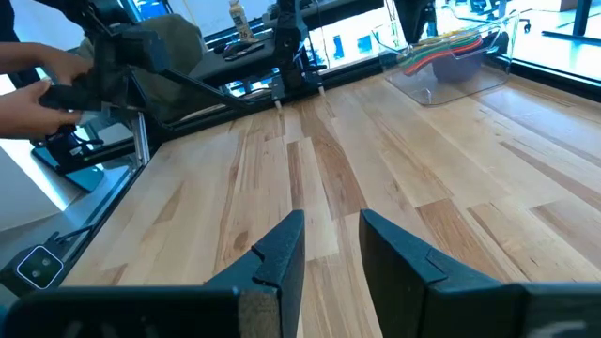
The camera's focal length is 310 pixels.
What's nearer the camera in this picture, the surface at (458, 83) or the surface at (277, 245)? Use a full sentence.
When the surface at (458, 83) and the surface at (277, 245) are compared by distance to the camera, the closer is the surface at (277, 245).
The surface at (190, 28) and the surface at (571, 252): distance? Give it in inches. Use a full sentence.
A straight line from the surface at (190, 28) to the surface at (571, 252) would be 64.0 inches long.
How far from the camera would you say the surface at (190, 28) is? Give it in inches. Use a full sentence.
The camera is separated from the surface at (190, 28) by 57.4 inches.
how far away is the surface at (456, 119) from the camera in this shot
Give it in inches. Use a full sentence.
The surface at (456, 119) is at a depth of 17.7 inches.
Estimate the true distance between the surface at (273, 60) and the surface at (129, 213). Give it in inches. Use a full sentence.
The segment joining the surface at (273, 60) and the surface at (129, 213) has a length of 16.8 inches.
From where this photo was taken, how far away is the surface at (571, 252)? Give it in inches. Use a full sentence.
In camera coordinates, the surface at (571, 252) has a depth of 9.2 inches.
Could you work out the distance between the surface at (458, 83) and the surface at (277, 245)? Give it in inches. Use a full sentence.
The real-world distance between the surface at (458, 83) and the surface at (277, 245) is approximately 20.1 inches.
